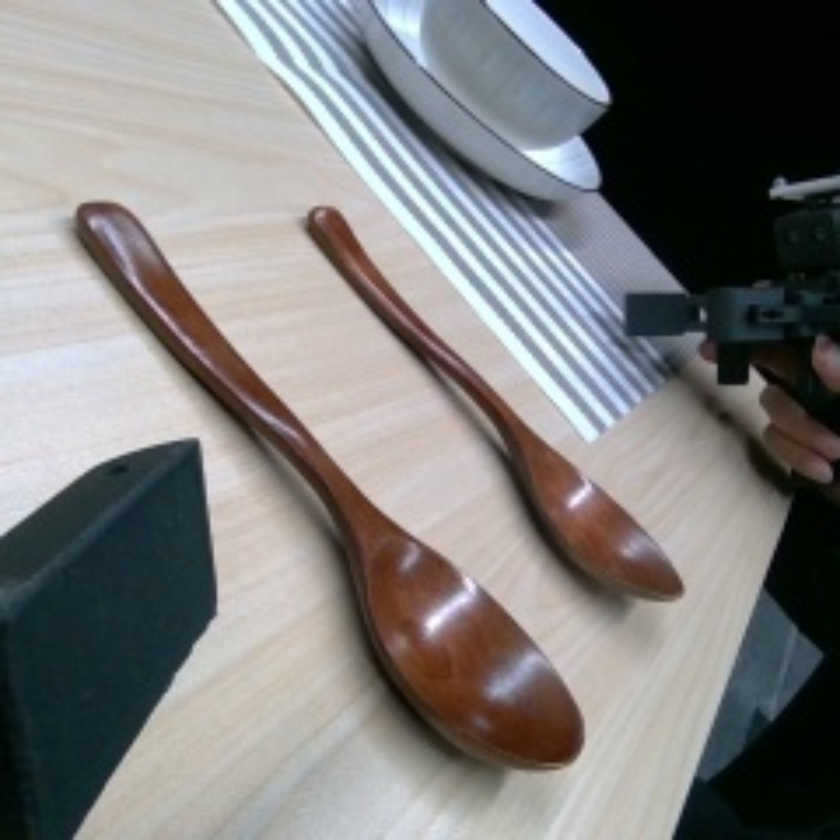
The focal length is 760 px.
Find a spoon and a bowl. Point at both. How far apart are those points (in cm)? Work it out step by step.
Spoon: pixel (467, 666), depth ≈ 17.4 cm
Bowl: pixel (502, 57), depth ≈ 38.7 cm
Gap in the image plane ≈ 24.2 cm
Depth gap = 38.7 - 17.4 = 21.3 cm
Distance = sqrt(gap in the image plane^2 + depth gap^2) = sqrt(24.2^2 + 21.3^2) = 32.2 cm
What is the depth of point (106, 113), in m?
0.237
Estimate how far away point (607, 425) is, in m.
0.333
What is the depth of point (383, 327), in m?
0.265
